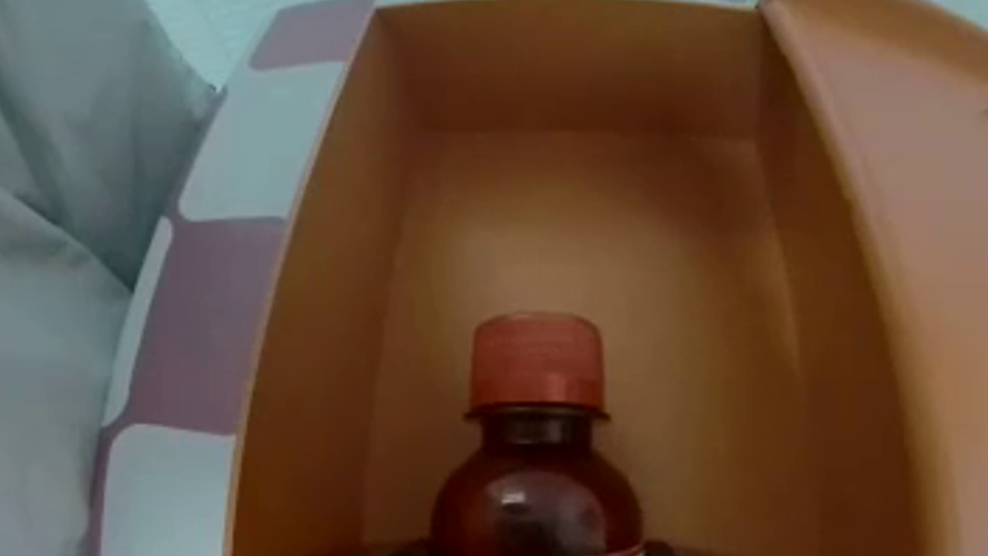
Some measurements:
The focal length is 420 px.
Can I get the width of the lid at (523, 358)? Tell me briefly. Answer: I'd put it at 19 mm.
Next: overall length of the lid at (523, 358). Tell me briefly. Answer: Best guess, 28 mm.
